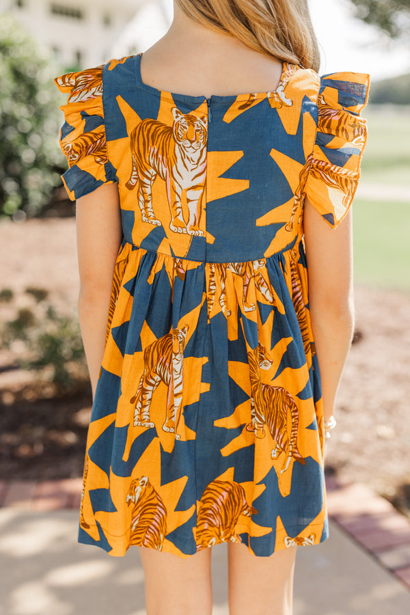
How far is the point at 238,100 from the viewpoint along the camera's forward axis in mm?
1208

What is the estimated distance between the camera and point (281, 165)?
125 cm

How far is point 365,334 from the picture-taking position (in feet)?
17.3

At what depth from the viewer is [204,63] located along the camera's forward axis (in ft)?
4.01

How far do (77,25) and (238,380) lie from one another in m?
26.9

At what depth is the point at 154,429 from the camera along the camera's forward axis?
141 cm

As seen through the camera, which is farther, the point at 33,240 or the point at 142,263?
the point at 33,240

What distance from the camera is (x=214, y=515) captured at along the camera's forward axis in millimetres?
1471

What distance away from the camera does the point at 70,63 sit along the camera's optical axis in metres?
25.1

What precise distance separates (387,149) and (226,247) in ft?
122

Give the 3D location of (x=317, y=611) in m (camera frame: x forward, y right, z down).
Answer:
(2.18, 0.43, 1.17)

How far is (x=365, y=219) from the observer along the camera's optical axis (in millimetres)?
11758

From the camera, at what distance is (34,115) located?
9273 millimetres

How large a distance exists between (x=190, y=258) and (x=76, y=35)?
26.6 metres

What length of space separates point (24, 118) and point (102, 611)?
842 cm

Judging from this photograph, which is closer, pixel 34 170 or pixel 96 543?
pixel 96 543

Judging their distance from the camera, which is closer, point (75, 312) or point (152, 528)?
point (152, 528)

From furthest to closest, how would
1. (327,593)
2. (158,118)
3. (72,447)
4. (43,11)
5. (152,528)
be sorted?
(43,11) > (72,447) > (327,593) > (152,528) > (158,118)

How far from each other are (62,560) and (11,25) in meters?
8.85

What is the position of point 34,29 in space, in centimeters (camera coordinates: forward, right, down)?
(2305, -695, -1133)

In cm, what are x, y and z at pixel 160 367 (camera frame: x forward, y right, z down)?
(138, -11, 15)

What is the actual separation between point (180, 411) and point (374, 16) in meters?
4.48

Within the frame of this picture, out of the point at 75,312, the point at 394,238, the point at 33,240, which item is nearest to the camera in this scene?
the point at 75,312
